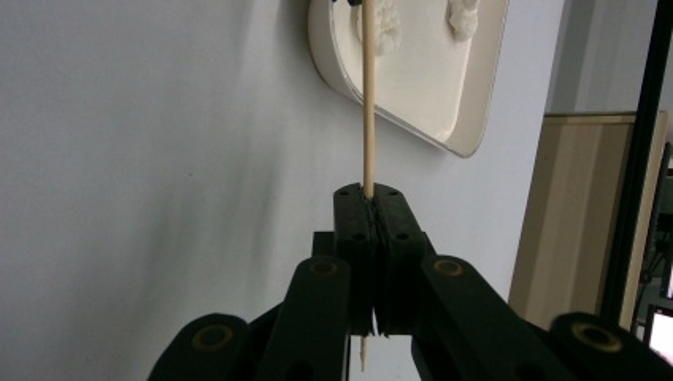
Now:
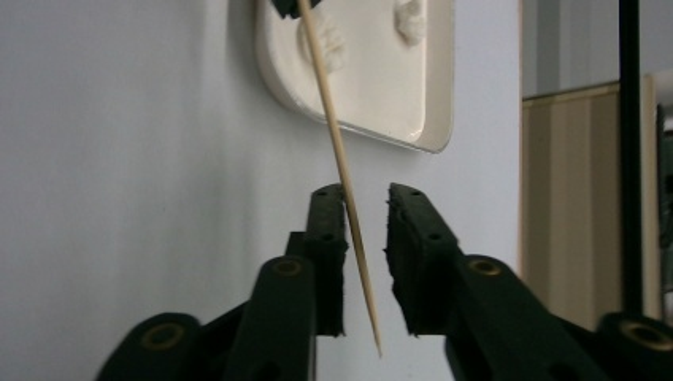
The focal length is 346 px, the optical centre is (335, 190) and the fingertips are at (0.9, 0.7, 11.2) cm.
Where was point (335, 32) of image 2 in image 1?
[391, 13]
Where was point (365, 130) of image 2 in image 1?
[402, 122]
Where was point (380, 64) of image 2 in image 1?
[425, 55]
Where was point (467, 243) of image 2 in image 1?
[467, 253]
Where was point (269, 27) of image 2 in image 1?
out of view
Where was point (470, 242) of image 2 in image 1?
[473, 252]
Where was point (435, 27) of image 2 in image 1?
[484, 26]
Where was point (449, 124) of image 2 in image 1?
[482, 129]
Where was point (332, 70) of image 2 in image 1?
[382, 53]
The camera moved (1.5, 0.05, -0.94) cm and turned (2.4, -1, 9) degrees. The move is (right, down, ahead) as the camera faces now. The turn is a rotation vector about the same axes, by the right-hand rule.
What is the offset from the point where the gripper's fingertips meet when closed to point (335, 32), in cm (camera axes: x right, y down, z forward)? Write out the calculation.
Same point in image 1: (391, 13)
Lens distortion: small
Corrected for the turn = (391, 13) rotated by (-2.4, 1, -9) degrees = (369, 24)
Disparity in x = 369 - 335 = 34 px
Pixels from centre = 369 - 335 = 34 px
Depth = (focal length × move right - pixels from centre × move ahead) / disparity = (346 × 1.5 - 34 × (-0.94)) / 34 = (519 - (-31.96)) / 34 = 550.96 / 34 = 16.2 cm
Right of the camera = (x - centre x) × depth / focal length = (335 - 335) × 16.2 / 346 = 0.0 cm
Down from the camera = (y - centre y) × depth / focal length = (32 - 190) × 16.2 / 346 = -7.4 cm
Offset = (right, down, depth) - fingertips = (0.0, -7.4, 16.2) - (0.9, 0.7, 11.2) = (-0.9, -8.1, 5.0) cm
Between the fingers? no
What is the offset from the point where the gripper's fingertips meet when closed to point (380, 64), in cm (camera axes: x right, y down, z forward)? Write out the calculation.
Same point in image 1: (425, 55)
Lens distortion: small
Corrected for the turn = (425, 55) rotated by (-2.4, 1, -9) degrees = (409, 58)
Disparity in x = 409 - 380 = 29 px
Pixels from centre = 409 - 335 = 74 px
Depth = (focal length × move right - pixels from centre × move ahead) / disparity = (346 × 1.5 - 74 × (-0.94)) / 29 = (519 - (-69.56)) / 29 = 588.56 / 29 = 20.3 cm
Right of the camera = (x - centre x) × depth / focal length = (380 - 335) × 20.3 / 346 = 2.6 cm
Down from the camera = (y - centre y) × depth / focal length = (64 - 190) × 20.3 / 346 = -7.4 cm
Offset = (right, down, depth) - fingertips = (2.6, -7.4, 20.3) - (0.9, 0.7, 11.2) = (1.7, -8.1, 9.1) cm
Between the fingers? no
